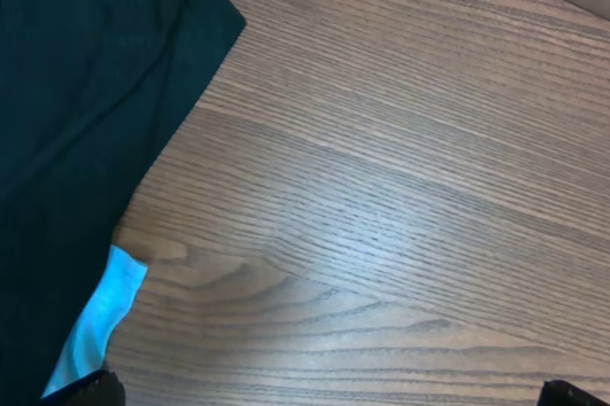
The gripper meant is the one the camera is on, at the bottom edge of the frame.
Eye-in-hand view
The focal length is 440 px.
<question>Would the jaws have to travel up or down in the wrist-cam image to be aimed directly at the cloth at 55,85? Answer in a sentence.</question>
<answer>To be aimed dead at the cloth at 55,85, I should move in my camera view up.</answer>
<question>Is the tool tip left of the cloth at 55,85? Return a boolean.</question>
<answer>False</answer>
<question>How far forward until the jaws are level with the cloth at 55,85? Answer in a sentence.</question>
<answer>Measured along the approach axis, the fingertips are short of the cloth at 55,85 by 18.9 centimeters.</answer>
